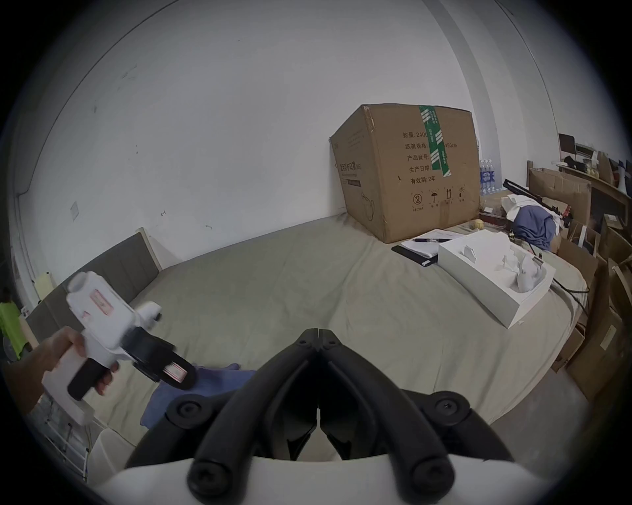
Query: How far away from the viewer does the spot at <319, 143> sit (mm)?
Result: 1032 millimeters
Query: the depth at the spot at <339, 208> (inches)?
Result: 47.5 inches
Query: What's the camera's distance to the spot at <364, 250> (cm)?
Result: 64.4 centimeters
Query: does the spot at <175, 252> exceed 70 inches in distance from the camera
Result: No
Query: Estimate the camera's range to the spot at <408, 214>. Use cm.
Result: 61.8 centimeters
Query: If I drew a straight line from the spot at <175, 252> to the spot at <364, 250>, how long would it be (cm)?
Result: 134.0 centimeters
